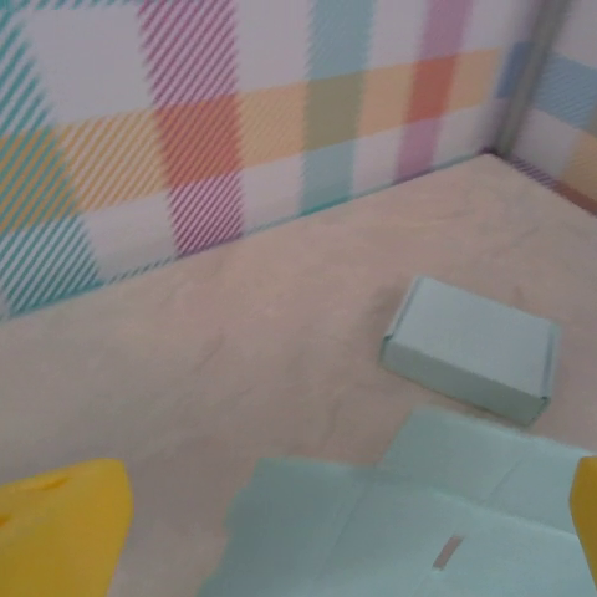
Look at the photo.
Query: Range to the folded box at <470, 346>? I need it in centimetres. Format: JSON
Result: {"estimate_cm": 45.7}
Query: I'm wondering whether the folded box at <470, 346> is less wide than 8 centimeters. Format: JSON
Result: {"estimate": false}
